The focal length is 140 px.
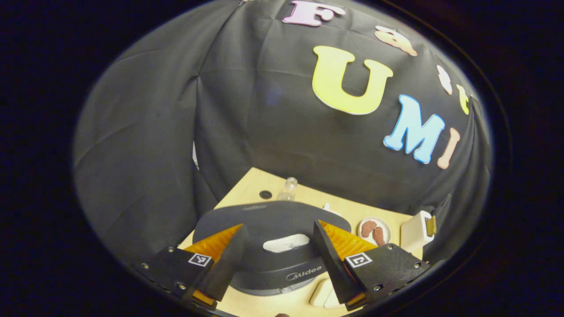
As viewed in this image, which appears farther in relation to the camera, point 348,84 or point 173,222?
point 173,222

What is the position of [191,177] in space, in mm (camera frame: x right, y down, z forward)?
(-540, 98, 699)

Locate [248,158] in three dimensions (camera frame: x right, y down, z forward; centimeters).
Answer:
(-18.1, -2.8, 72.2)

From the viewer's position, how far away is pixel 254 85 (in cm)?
51.8

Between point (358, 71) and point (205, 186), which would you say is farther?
point (205, 186)

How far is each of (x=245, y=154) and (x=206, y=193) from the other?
0.492 m

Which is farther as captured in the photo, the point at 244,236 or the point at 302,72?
the point at 302,72

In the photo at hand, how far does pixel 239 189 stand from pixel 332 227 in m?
0.548

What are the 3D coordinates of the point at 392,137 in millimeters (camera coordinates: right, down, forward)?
(488, -131, 479)

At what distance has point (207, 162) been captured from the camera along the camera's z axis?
2.609 ft

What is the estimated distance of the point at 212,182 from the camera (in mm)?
882

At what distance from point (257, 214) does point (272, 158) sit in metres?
0.519

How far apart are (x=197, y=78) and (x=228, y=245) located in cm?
76.5

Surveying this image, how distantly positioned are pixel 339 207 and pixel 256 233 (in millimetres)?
569

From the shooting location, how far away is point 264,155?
0.690 metres

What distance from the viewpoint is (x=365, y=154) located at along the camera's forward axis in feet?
1.823

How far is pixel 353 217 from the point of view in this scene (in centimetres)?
56.0

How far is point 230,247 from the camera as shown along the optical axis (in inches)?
3.61

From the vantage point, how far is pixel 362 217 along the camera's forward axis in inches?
22.13

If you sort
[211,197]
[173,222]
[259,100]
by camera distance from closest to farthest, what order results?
[259,100] < [173,222] < [211,197]

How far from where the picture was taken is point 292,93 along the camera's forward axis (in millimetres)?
509

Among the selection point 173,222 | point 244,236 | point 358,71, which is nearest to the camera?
point 244,236

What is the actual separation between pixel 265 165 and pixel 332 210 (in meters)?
0.414
